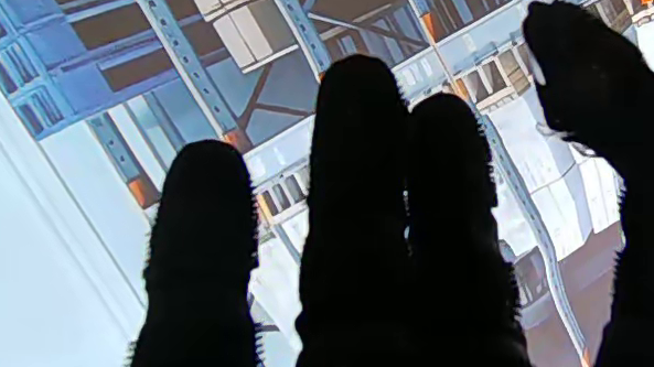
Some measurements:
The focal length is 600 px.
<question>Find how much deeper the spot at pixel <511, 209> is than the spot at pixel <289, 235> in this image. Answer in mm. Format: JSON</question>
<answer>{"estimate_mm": 150}</answer>
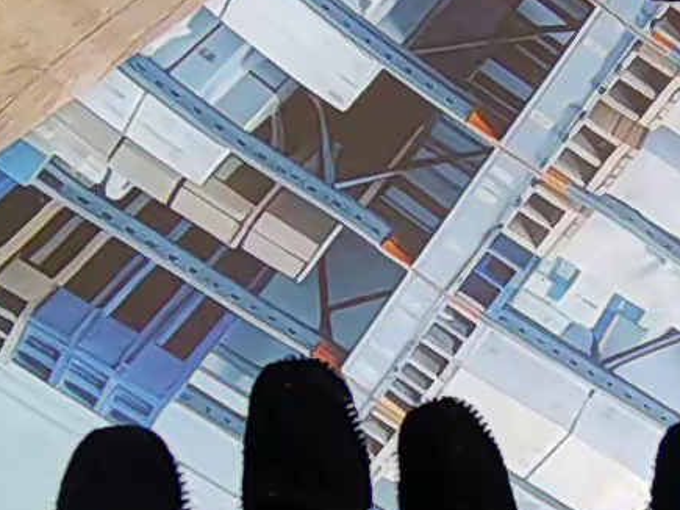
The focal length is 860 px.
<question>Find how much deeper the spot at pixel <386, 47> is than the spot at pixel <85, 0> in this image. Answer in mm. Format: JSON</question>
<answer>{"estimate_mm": 193}</answer>
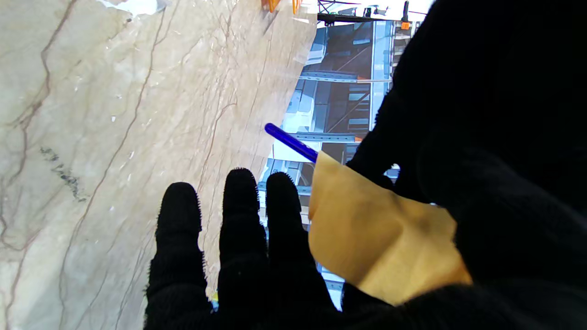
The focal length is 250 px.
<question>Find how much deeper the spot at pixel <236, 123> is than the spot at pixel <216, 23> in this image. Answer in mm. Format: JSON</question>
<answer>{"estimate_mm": 107}</answer>
